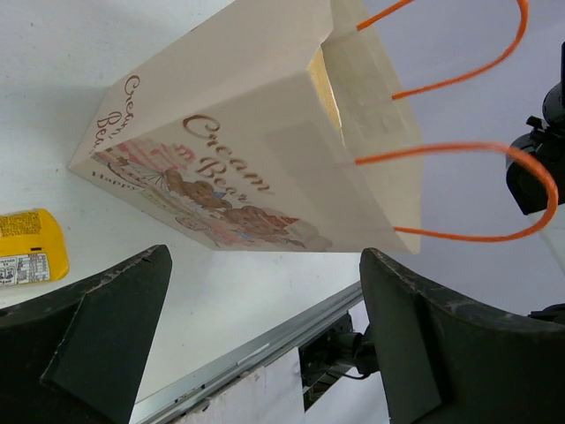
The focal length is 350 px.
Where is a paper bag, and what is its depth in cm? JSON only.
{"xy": [232, 137], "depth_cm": 22.9}
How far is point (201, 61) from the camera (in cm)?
25.2
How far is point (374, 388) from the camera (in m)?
0.830
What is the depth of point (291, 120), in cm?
20.3
